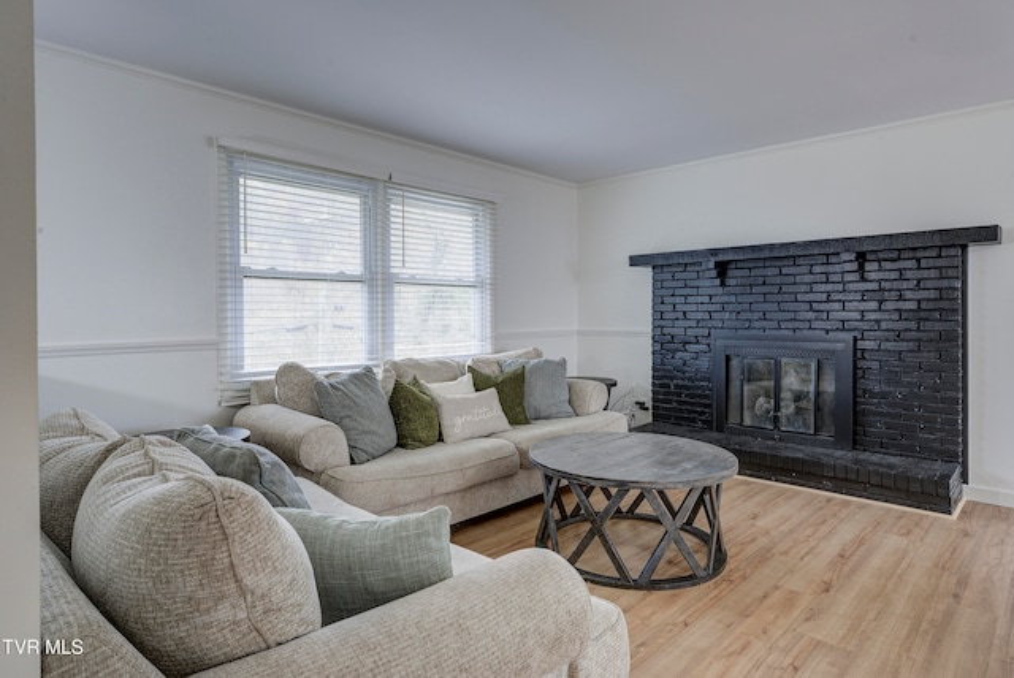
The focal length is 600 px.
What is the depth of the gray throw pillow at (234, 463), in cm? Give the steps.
Edges: (176, 429), (312, 507)
Real size ≈ 41.3 cm
Size in pixels = √((312 - 176)² + (507 - 429)²) = 157 px
Depth = focal length · real size / size in pixels = 600 · 41.3 / 157 = 157.8 cm
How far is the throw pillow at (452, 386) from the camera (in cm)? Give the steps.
Edges: (427, 390), (473, 382)
Real size ≈ 28.7 cm
Size in pixels = √((473 - 427)² + (390 - 382)²) = 47 px
Depth = focal length · real size / size in pixels = 600 · 28.7 / 47 = 366.4 cm
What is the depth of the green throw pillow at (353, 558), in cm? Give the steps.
Edges: (277, 511), (450, 511)
Real size ≈ 32.8 cm
Size in pixels = 450 - 277 = 173 px
Depth = focal length · real size / size in pixels = 600 · 32.8 / 173 = 113.8 cm
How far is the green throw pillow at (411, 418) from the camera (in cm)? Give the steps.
Edges: (398, 378), (413, 449)
Real size ≈ 39.7 cm
Size in pixels = √((413 - 398)² + (449 - 378)²) = 73 px
Depth = focal length · real size / size in pixels = 600 · 39.7 / 73 = 326.3 cm
